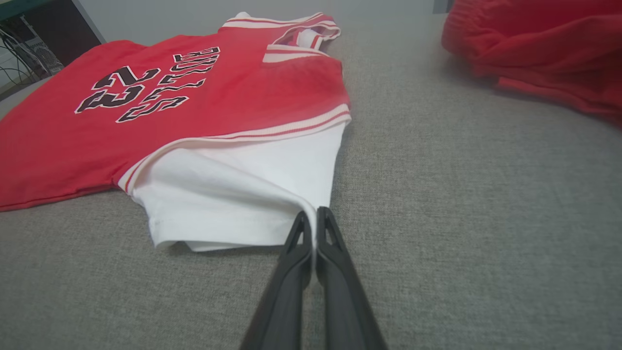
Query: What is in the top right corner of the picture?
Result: A bundle of red fabric
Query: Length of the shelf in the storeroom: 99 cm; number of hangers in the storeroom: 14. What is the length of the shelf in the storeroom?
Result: The shelf in the storeroom is 99 cm long.
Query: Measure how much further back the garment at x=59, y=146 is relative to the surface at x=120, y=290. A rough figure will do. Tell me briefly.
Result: My estimate is 0.08 m.
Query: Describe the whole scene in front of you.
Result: A red sleeveless jersey with black lettering and white trim lies on a grey surface, with part of it turned over to show white fabric. Your dark gripper fingers are at the bottom centre, holding a fold of the white fabric. More red cloth sits at the upper right, and some thin dark wires are visible at the upper left.
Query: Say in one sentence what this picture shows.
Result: A dark two-fingered gripper is pinching the white edge of a red and white sports jersey on a grey surface.
